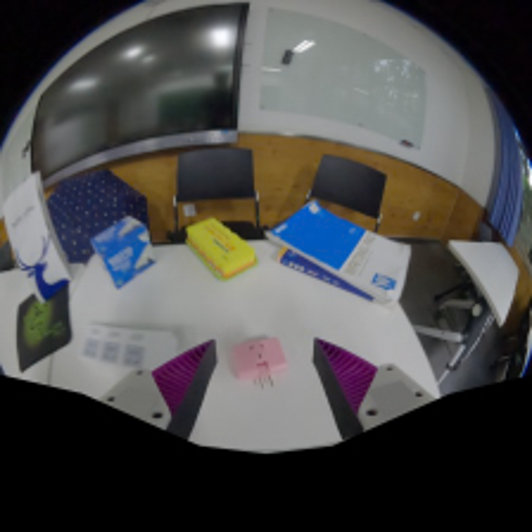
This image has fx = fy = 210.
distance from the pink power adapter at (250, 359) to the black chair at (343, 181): 116.0 cm
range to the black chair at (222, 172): 102.6 cm
